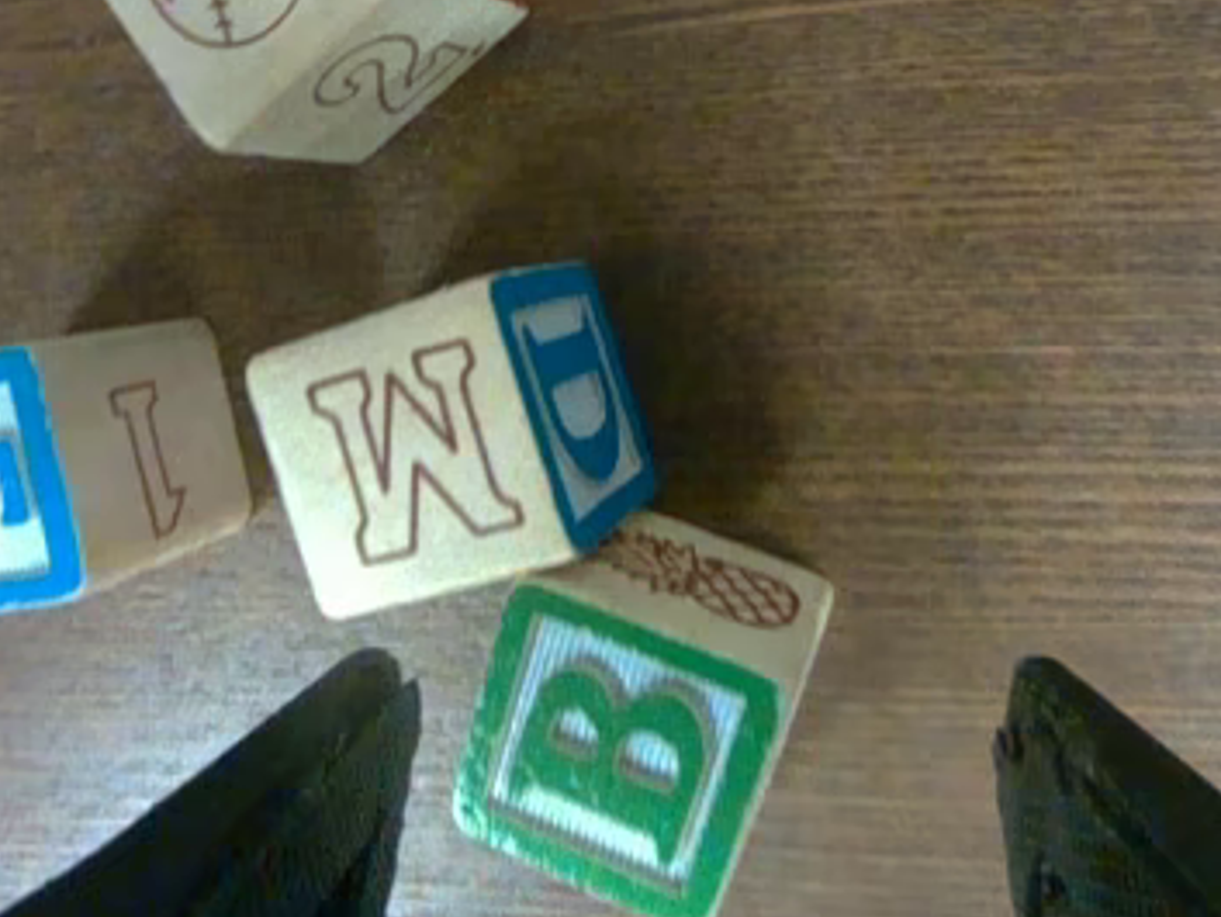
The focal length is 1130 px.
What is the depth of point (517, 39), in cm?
14.3
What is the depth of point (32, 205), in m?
0.164
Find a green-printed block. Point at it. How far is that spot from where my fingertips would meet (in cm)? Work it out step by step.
Where the fingertips would meet: pixel (697, 713), depth ≈ 9.5 cm
Green-printed block: pixel (627, 721), depth ≈ 11.2 cm
Forward = object depth - fingertip depth = 11.2 - 9.5 = 1.7 cm
Right of the fingertips ≈ -0.7 cm
Down from the fingertips ≈ 0.7 cm
Straight-line distance = √(forward² + right² + down²) = √(1.7² + (-0.7)² + 0.7²) = 2.0 cm
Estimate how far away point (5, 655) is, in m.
0.172
